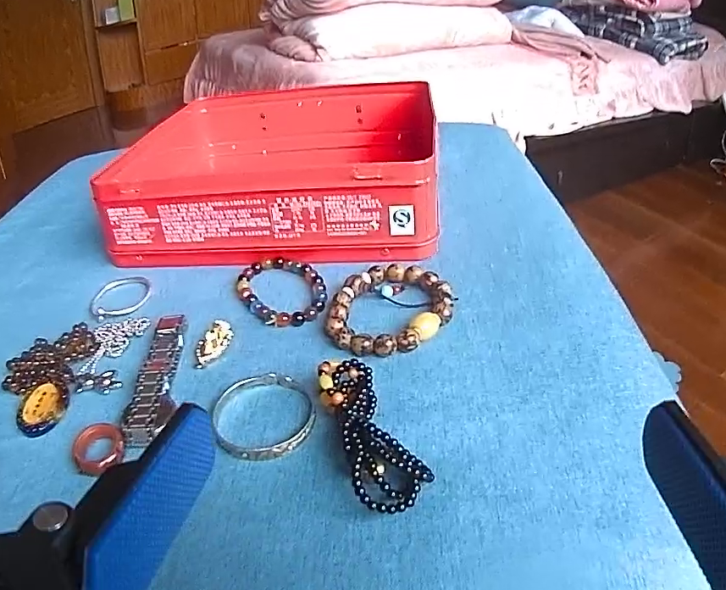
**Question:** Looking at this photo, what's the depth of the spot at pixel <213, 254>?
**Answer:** 0.345 m

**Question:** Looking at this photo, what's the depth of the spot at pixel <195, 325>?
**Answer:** 0.296 m

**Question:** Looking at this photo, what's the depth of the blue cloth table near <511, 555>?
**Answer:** 0.165 m

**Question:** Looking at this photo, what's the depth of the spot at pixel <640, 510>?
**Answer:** 0.169 m

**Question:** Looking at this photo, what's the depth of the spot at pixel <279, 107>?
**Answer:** 0.502 m

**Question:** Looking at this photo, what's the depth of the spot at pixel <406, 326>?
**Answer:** 0.279 m

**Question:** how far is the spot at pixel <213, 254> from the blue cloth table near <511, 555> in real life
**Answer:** 0.265 m

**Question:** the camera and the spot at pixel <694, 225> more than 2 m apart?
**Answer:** no

